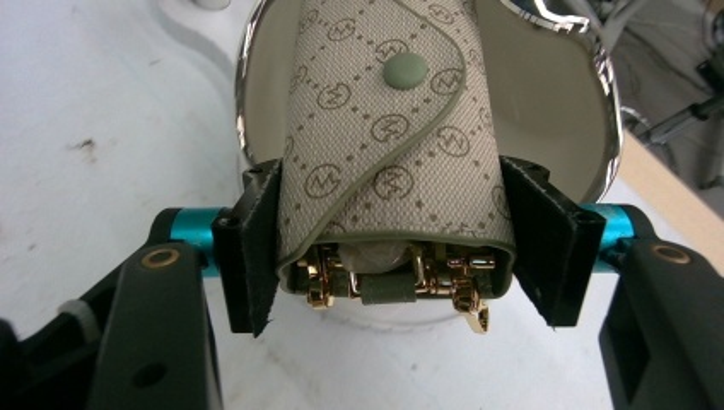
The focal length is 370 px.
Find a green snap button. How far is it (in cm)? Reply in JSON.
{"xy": [405, 67], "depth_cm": 9.0}
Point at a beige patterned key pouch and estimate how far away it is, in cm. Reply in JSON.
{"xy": [393, 181], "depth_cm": 8.2}
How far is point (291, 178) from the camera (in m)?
0.089
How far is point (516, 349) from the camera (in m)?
0.191
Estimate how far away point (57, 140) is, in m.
0.173
